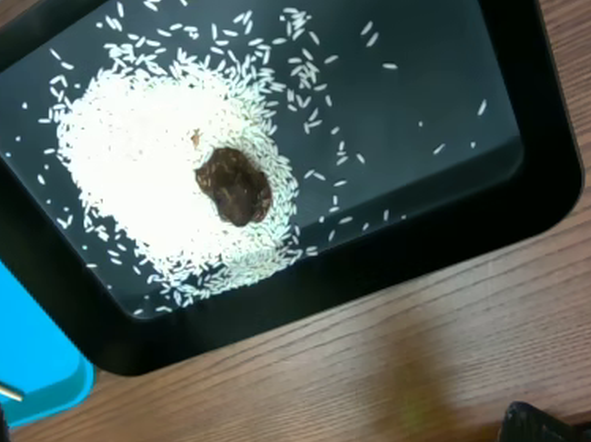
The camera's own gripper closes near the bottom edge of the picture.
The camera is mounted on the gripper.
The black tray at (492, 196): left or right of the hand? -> Right.
